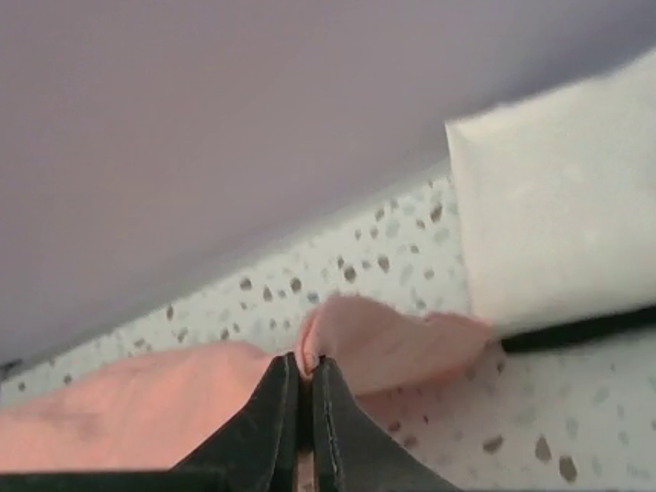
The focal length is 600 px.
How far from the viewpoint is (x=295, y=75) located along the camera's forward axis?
54.9 cm

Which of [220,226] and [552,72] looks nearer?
[552,72]

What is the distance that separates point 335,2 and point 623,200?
270 mm

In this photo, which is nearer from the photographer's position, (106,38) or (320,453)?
(320,453)

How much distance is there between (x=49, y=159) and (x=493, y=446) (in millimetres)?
494

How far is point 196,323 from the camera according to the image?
0.746 metres

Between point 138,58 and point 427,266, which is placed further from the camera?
point 427,266

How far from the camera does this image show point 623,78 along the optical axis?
49.6 cm

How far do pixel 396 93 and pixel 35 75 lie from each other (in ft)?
1.049

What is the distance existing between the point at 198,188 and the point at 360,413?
0.575 meters

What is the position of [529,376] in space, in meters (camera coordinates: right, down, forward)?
(0.168, 0.109, 0.497)

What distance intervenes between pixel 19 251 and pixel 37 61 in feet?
0.942

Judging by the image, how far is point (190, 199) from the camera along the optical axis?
66.4cm

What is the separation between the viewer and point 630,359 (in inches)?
18.17

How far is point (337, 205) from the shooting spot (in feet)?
2.291

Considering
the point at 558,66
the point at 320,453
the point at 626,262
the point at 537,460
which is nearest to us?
the point at 320,453

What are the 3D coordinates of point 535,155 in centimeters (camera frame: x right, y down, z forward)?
(17.3, -7.5, 51.2)

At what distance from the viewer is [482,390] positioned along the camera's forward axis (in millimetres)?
513

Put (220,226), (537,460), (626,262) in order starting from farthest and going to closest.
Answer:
(220,226), (537,460), (626,262)

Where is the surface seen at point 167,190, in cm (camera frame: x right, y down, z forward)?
(-17.2, -5.9, 64.8)

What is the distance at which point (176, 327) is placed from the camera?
0.762 metres

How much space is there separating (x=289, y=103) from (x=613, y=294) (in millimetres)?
325

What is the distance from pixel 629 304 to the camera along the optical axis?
432 millimetres
